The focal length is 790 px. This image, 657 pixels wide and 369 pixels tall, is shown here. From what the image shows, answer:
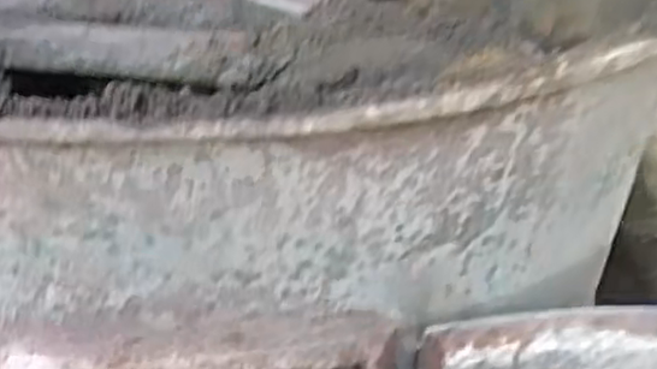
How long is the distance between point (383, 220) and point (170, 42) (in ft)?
1.393

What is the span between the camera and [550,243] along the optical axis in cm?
90.3

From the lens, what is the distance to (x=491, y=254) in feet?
2.754

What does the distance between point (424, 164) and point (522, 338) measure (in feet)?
0.822

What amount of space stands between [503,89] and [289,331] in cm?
29.8

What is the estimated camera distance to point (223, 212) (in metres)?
0.678

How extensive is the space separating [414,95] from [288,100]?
0.346 ft

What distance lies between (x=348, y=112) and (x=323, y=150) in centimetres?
4.8

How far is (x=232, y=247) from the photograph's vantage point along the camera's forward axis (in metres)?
0.698

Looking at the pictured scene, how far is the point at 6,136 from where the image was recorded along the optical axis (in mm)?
609

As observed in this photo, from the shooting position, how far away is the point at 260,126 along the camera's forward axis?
2.054ft

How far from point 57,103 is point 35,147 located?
0.147ft

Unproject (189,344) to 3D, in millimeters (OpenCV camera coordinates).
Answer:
(-135, 154, 746)

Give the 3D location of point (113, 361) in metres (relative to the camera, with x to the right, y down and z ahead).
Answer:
(-0.209, 0.172, 0.743)

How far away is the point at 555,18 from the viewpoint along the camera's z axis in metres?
1.491

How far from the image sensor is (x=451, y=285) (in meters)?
0.829

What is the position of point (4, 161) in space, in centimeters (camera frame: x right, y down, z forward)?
(-26.4, -1.9, 63.0)

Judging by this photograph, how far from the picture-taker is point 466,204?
778mm
